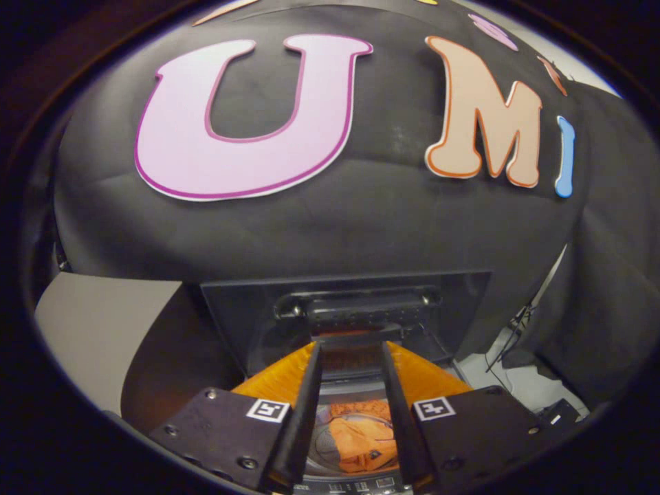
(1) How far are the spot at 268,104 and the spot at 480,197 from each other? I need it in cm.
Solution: 34.2 cm
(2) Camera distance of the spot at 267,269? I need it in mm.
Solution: 280 mm
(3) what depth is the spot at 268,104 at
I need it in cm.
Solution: 20.0 cm
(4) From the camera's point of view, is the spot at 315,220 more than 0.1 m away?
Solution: yes
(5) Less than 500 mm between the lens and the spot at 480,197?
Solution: yes
